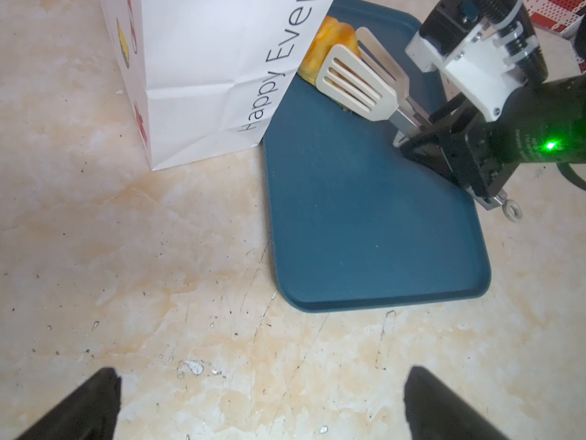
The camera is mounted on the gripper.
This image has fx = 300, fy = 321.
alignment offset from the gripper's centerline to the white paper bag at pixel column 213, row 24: 2.3 cm left and 10.2 cm up
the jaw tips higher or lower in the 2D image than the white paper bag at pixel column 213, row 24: lower
